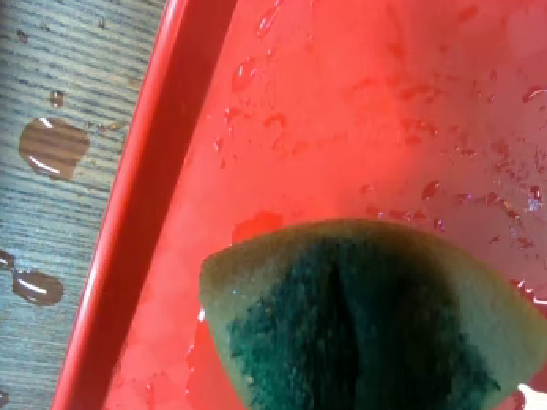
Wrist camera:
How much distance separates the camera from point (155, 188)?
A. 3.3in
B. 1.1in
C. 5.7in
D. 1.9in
C. 5.7in
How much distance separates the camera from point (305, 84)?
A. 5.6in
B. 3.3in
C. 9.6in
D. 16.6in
A. 5.6in
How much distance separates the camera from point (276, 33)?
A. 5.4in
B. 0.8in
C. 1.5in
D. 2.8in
A. 5.4in
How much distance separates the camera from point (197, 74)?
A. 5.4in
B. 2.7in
A. 5.4in
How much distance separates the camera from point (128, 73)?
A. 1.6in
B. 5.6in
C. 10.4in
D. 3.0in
B. 5.6in
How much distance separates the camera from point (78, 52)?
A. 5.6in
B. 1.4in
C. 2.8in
A. 5.6in
